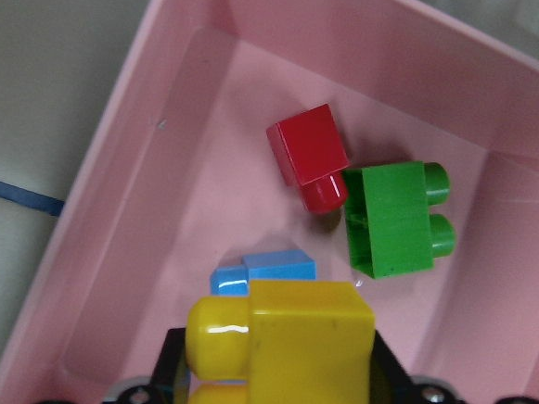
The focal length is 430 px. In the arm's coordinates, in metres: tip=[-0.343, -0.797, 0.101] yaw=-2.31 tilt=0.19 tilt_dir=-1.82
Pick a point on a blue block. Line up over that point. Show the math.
Blue block: at (265, 271)
Spot straight below the gripper: (277, 345)
Gap right in the image ~ 0.010 m, after correcting for the viewing angle (in raw pixels, the point is left of the landing spot)
Gap up in the image ~ 0.012 m
Image right, in the arm's axes = (cos(yaw), sin(yaw)) = (cos(-2.31), sin(-2.31)) = (-0.674, -0.739)
Image up, in the arm's axes = (-sin(yaw), cos(yaw)) = (0.739, -0.674)
Move = gap right * image right + gap up * image up = 0.010 * (-0.674, -0.739) + 0.012 * (0.739, -0.674) = (0.002, -0.015) m
New position = tip + move = (-0.343, -0.797) + (0.002, -0.015) = (-0.341, -0.812) m
Length of the move = sqrt(0.002**2 + (-0.015)**2) = 0.015 m
Lined up before moving (within 0.02 m)? 0.015 < 0.02, so yes
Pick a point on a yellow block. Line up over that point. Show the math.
Yellow block: at (284, 343)
Spot straight below the gripper: (277, 345)
Gap right in the image ~ -0.006 m
Gap up in the image ~ 0.014 m
Image right, in the arm's axes = (cos(yaw), sin(yaw)) = (cos(-2.31), sin(-2.31)) = (-0.674, -0.739)
Image up, in the arm's axes = (-sin(yaw), cos(yaw)) = (0.739, -0.674)
Move = gap right * image right + gap up * image up = -0.006 * (-0.674, -0.739) + 0.014 * (0.739, -0.674) = (0.014, -0.005) m
New position = tip + move = (-0.343, -0.797) + (0.014, -0.005) = (-0.329, -0.802) m
Length of the move = sqrt(0.014**2 + (-0.005)**2) = 0.015 m
Lined up before moving (within 0.02 m)? 0.015 < 0.02, so yes
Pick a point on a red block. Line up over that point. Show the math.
Red block: at (309, 153)
Spot straight below the gripper: (277, 345)
Gap right in the image ~ 0.035 m
Gap up in the image ~ 0.077 m
Image right, in the arm's axes = (cos(yaw), sin(yaw)) = (cos(-2.31), sin(-2.31)) = (-0.674, -0.739)
Image up, in the arm's axes = (-sin(yaw), cos(yaw)) = (0.739, -0.674)
Move = gap right * image right + gap up * image up = 0.035 * (-0.674, -0.739) + 0.077 * (0.739, -0.674) = (0.033, -0.078) m
New position = tip + move = (-0.343, -0.797) + (0.033, -0.078) = (-0.310, -0.875) m
Length of the move = sqrt(0.033**2 + (-0.078)**2) = 0.085 m
Lined up before moving (within 0.02 m)? 0.085 >= 0.02, so no
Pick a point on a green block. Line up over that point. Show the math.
Green block: at (395, 219)
Spot straight below the gripper: (277, 345)
Gap right in the image ~ 0.084 m
Gap up in the image ~ 0.039 m
Image right, in the arm's axes = (cos(yaw), sin(yaw)) = (cos(-2.31), sin(-2.31)) = (-0.674, -0.739)
Image up, in the arm's axes = (-sin(yaw), cos(yaw)) = (0.739, -0.674)
Move = gap right * image right + gap up * image up = 0.084 * (-0.674, -0.739) + 0.039 * (0.739, -0.674) = (-0.028, -0.088) m
New position = tip + move = (-0.343, -0.797) + (-0.028, -0.088) = (-0.371, -0.885) m
Length of the move = sqrt((-0.028)**2 + (-0.088)**2) = 0.092 m
Lined up before moving (within 0.02 m)? 0.092 >= 0.02, so no
